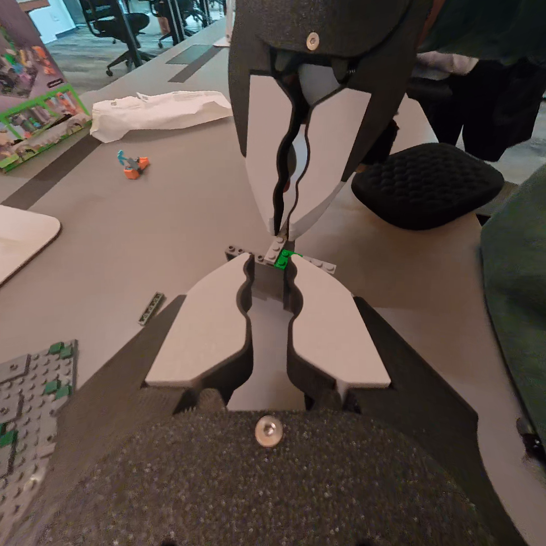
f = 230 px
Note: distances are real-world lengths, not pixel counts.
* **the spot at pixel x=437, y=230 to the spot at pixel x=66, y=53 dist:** 5729 mm
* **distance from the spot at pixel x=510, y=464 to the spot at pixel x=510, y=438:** 15 mm
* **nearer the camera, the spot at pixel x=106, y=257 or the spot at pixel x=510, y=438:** the spot at pixel x=510, y=438
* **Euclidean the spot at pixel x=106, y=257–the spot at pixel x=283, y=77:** 243 mm
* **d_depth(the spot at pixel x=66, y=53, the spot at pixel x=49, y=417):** 3356 mm
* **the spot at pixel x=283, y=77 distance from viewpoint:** 127 mm
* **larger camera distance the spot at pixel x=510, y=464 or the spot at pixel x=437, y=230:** the spot at pixel x=437, y=230
